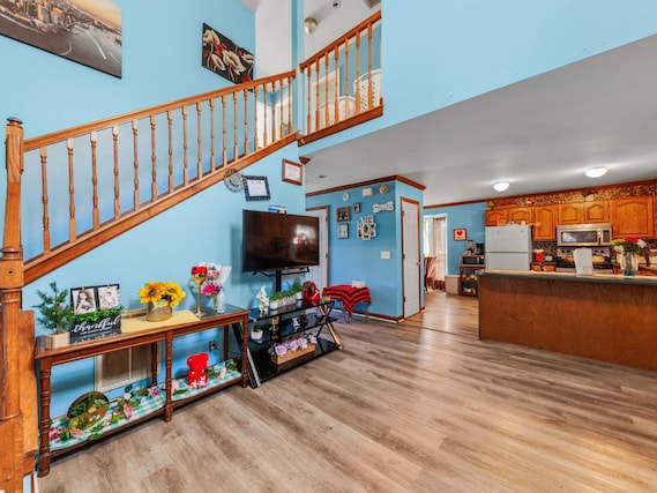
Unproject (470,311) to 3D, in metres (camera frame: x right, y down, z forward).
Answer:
(2.60, 1.19, 4.96)

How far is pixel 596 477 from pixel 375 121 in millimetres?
2879

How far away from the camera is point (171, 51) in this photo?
2.98 m

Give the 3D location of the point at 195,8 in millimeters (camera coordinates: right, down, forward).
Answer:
(-1583, -2829, 3161)

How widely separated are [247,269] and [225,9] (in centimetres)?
348

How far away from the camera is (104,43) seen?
8.22ft

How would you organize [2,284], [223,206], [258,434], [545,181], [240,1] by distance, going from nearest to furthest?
[2,284], [258,434], [223,206], [240,1], [545,181]

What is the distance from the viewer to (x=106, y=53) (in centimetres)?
252

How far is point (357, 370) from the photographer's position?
2.61 m

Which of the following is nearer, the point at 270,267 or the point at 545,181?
the point at 270,267

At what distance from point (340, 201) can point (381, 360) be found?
9.81ft

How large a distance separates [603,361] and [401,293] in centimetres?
230

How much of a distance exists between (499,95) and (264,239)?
7.45 feet

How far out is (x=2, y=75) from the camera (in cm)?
200

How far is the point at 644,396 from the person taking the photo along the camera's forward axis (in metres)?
2.16

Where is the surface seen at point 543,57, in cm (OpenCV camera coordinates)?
(141, -125, 179)

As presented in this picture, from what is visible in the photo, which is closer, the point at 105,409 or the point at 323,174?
the point at 105,409

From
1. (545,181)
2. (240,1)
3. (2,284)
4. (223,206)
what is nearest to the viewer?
(2,284)

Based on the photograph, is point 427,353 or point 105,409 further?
point 427,353

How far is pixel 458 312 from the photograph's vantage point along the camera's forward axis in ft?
16.1

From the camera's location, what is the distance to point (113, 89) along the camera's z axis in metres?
2.58

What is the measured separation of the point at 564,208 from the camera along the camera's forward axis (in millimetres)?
5350

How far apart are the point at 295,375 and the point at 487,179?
4.39 m
